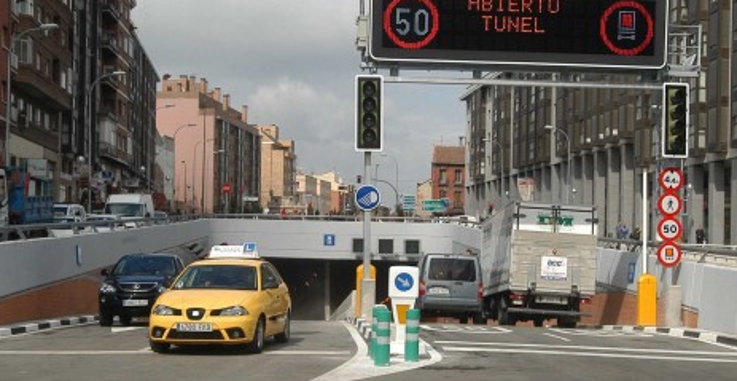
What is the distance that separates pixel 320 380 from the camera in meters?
14.0

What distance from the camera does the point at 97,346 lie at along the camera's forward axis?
1903cm

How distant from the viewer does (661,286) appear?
93.4ft

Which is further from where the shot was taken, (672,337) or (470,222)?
(470,222)

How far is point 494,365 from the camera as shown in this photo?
16.1 meters

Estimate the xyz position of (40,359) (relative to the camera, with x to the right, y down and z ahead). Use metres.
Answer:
(-4.58, 2.36, 16.49)

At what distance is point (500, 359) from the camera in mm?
17124

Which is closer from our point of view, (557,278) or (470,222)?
(557,278)

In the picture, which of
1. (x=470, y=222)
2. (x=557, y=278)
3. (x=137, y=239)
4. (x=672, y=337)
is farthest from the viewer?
(x=470, y=222)

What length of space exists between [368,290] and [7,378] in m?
12.3

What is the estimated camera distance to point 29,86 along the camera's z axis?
66.3 m

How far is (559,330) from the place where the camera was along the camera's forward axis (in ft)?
85.9

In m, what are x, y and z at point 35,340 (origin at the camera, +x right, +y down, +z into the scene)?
(-5.77, 2.59, 20.48)

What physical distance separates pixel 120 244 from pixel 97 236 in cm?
338

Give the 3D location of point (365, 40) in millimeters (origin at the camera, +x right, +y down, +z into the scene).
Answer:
(-70, -3359, 26094)

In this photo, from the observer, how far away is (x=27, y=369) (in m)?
15.1

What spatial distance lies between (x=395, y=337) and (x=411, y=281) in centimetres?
92

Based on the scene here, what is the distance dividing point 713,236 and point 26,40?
136 feet

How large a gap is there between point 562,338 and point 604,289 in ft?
48.4

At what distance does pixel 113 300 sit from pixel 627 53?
1275 centimetres

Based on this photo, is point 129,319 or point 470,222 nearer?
point 129,319

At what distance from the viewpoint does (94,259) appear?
32749 mm

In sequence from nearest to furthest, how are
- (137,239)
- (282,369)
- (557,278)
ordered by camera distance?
(282,369), (557,278), (137,239)
